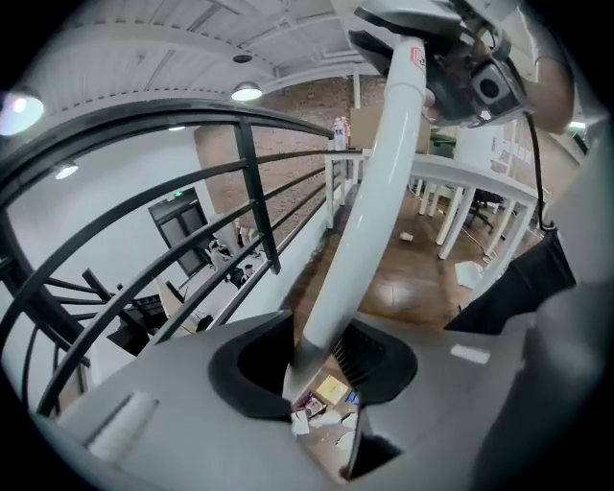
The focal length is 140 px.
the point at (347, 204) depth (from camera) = 2.04 m
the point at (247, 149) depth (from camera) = 0.50 m
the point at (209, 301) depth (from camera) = 3.39 m
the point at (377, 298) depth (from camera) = 0.78 m
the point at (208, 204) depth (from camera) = 5.23 m
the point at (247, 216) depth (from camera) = 4.95 m
